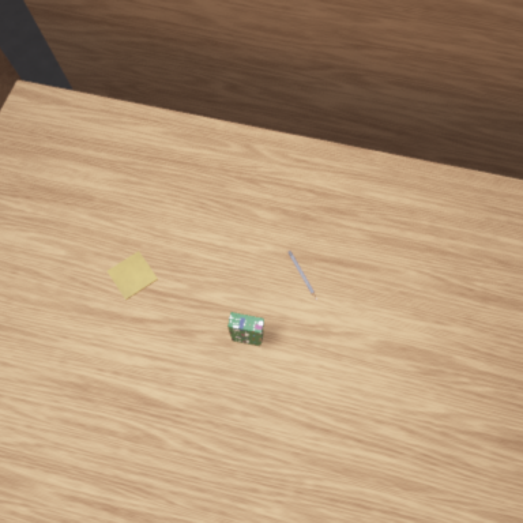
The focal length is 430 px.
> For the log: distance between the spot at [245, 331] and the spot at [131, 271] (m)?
0.303 metres
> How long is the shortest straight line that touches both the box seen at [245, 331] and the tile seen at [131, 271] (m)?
0.188 metres
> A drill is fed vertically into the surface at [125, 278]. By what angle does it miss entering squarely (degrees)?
0°
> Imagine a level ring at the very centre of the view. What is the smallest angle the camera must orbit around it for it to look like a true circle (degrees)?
21°
